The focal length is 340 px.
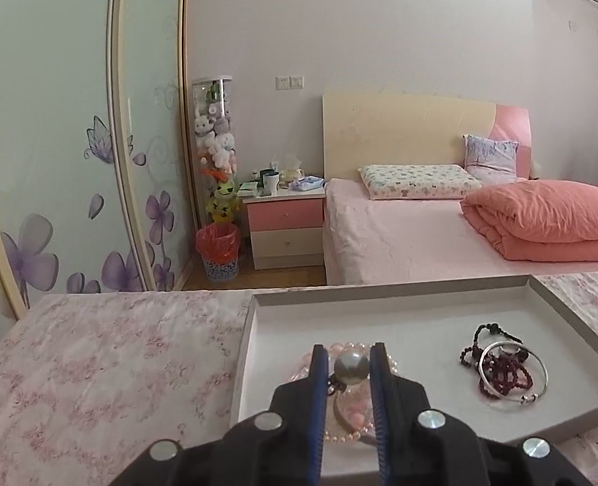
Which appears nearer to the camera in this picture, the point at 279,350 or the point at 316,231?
the point at 279,350

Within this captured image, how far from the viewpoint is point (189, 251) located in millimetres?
2128

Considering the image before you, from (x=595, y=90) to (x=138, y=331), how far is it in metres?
3.326

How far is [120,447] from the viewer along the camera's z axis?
0.209 m

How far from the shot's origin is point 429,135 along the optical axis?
2032mm

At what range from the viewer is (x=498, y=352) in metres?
0.271

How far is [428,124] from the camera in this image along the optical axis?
201.2cm

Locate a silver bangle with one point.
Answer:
[524,394]

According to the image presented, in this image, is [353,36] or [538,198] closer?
[538,198]

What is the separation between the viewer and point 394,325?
12.95 inches

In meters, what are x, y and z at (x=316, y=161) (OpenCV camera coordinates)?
(0.106, -0.532, 2.197)

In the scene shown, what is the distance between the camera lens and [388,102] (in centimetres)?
198.5

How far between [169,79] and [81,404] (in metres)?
1.978

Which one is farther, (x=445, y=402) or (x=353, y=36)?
(x=353, y=36)

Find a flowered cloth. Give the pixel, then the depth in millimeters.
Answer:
(99, 382), 277 millimeters

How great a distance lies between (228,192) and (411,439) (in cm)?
205.5

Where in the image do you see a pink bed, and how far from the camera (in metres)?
(407, 237), 1.309 metres

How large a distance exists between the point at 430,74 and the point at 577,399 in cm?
225.0

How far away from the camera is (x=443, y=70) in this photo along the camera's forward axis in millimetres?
1941

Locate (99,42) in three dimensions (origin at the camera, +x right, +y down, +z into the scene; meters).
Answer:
(-0.840, -0.821, 1.048)
